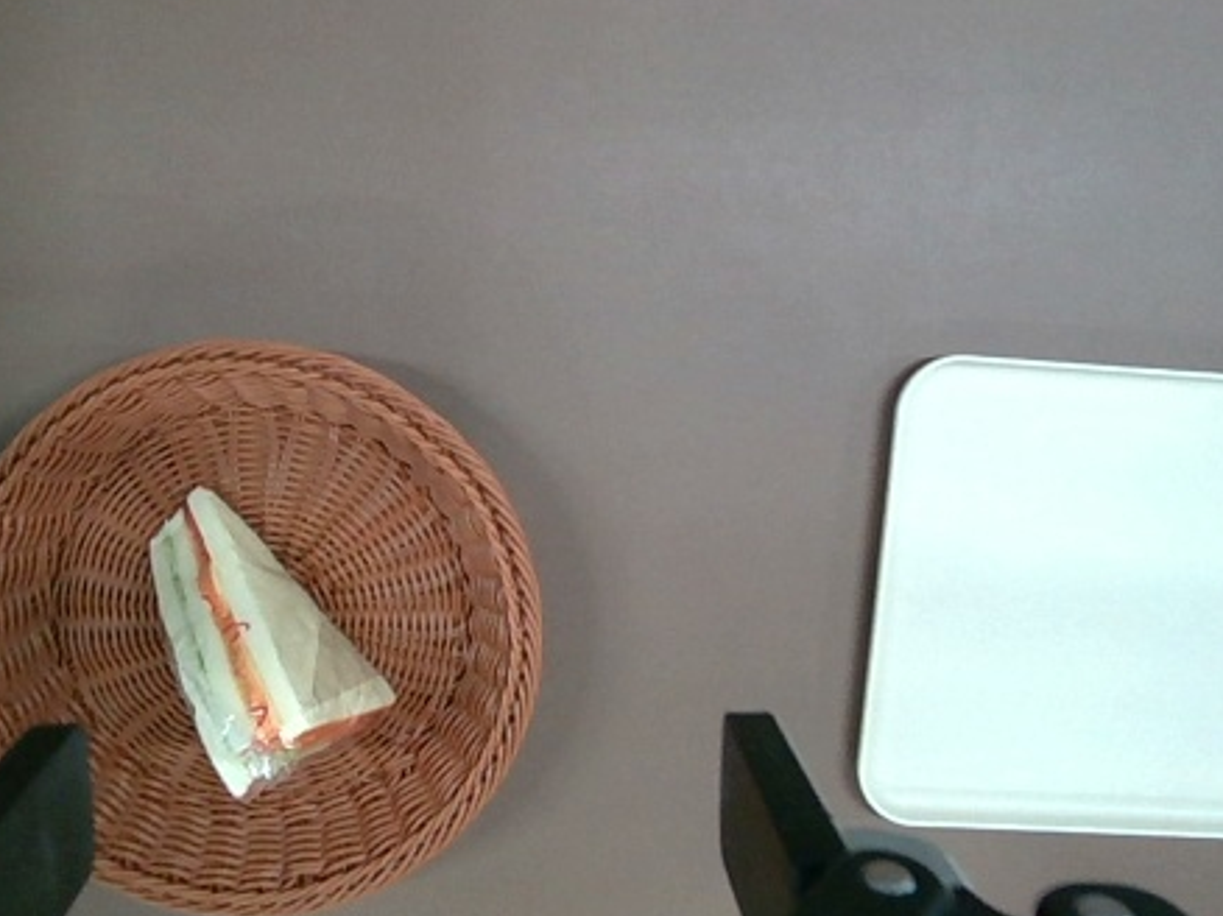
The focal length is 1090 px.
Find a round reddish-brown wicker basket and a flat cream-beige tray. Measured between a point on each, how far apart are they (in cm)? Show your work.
Round reddish-brown wicker basket: pixel (68, 498), depth ≈ 55.3 cm
Flat cream-beige tray: pixel (1157, 610), depth ≈ 60.7 cm
Offset across the image ≈ 59.3 cm
Depth offset = 60.7 − 55.3 = 5.4 cm
Total distance = √(offset across the image² + depth offset²) = √(59.3² + 5.4²) = 59.5 cm
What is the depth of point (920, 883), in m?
0.104
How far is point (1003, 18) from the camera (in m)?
0.574
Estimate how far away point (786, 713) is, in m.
0.607
